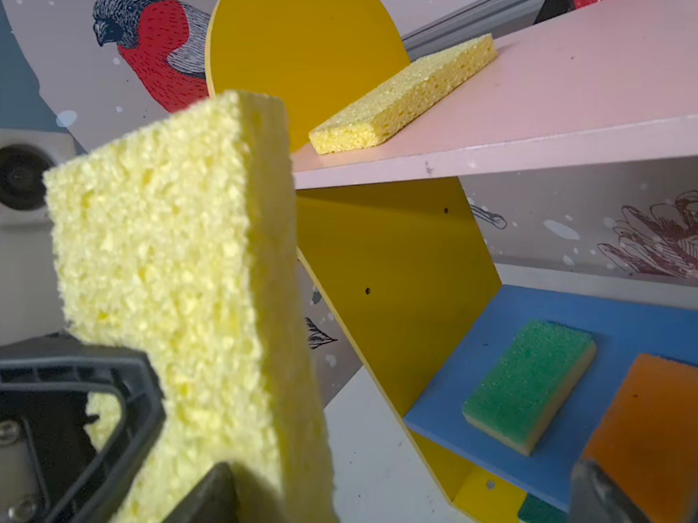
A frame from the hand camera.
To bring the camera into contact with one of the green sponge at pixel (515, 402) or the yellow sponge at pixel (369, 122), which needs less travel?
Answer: the yellow sponge
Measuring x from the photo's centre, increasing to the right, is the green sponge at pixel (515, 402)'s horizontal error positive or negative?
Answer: positive
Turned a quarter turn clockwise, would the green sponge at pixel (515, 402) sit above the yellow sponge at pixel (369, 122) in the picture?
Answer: no
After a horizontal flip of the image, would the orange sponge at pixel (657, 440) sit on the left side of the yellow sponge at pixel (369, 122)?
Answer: yes
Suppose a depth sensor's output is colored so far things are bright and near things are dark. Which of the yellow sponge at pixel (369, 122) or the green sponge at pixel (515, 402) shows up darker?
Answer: the yellow sponge
